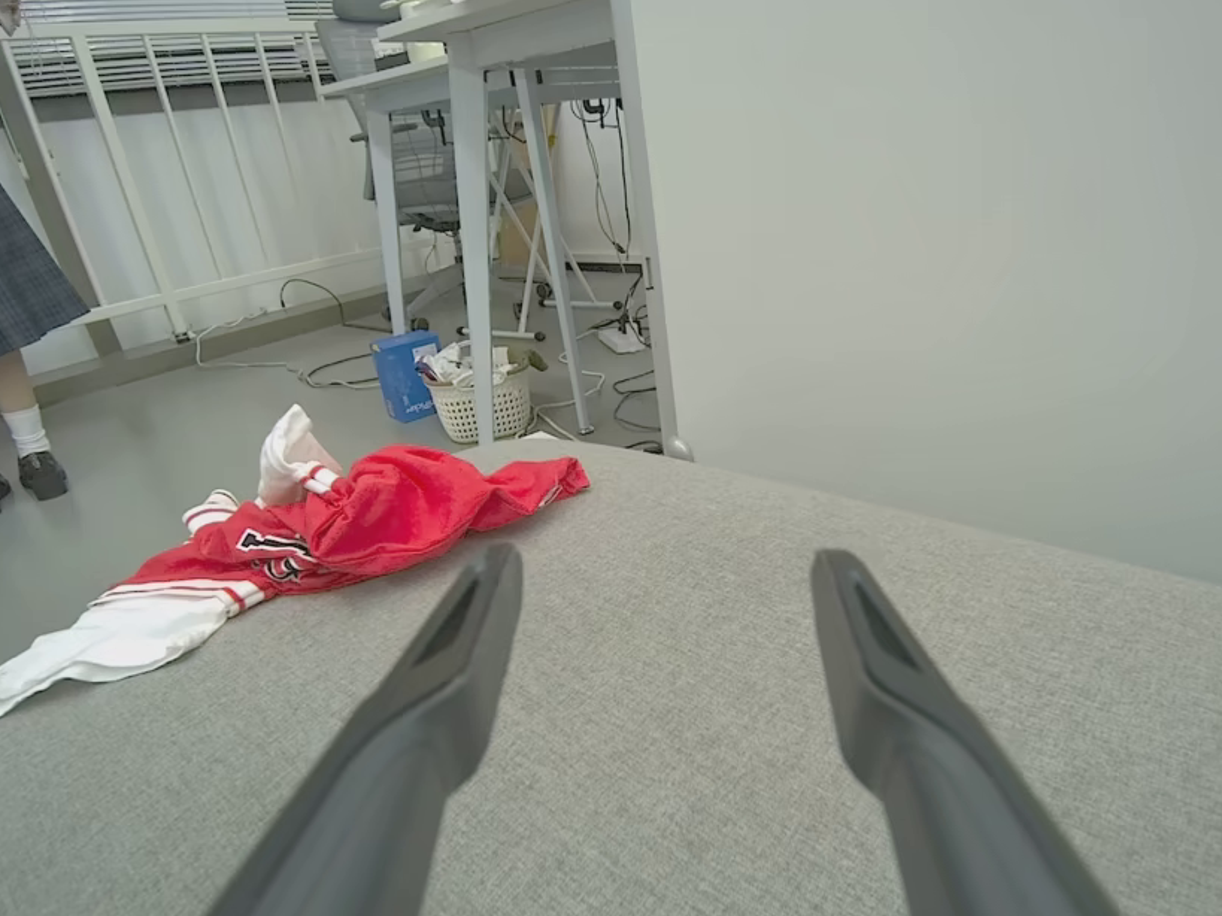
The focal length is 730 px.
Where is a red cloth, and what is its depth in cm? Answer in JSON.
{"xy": [412, 497], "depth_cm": 42.2}
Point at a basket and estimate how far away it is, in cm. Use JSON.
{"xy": [452, 396], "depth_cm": 159.7}
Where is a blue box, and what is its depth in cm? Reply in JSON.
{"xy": [399, 351], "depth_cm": 173.7}
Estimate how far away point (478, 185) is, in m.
1.153
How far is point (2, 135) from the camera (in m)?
2.088
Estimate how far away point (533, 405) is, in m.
1.797
